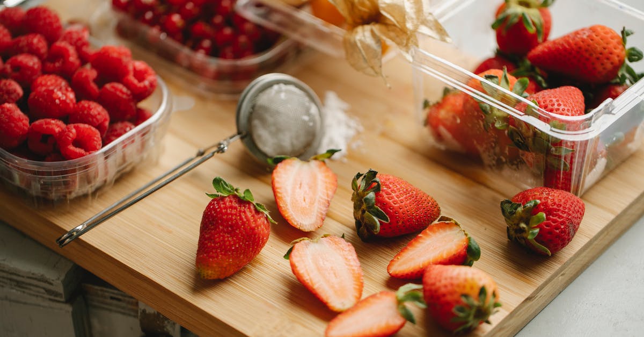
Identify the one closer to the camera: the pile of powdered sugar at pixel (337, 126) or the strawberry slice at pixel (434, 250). the strawberry slice
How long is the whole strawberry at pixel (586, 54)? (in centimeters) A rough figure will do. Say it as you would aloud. five centimetres
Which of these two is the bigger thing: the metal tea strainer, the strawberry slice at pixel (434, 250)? the metal tea strainer
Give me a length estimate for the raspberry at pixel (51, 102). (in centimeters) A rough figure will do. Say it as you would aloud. two centimetres
